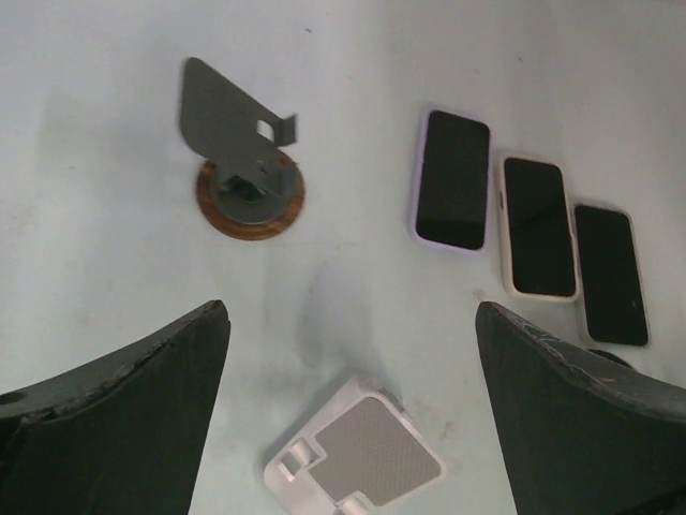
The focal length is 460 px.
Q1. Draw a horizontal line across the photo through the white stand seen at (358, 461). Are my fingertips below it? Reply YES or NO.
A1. NO.

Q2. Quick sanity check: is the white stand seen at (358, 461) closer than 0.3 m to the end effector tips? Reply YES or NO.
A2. YES.

